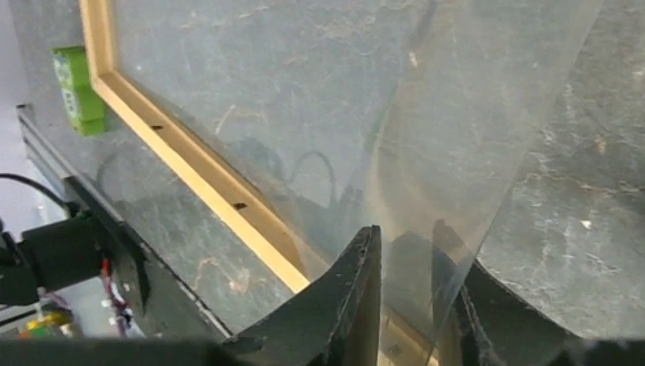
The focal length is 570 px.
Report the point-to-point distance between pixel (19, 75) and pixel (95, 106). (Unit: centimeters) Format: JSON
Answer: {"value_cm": 37}
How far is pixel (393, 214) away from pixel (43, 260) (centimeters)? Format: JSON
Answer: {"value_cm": 43}
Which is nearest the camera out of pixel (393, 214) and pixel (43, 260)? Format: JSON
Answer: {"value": "pixel (393, 214)"}
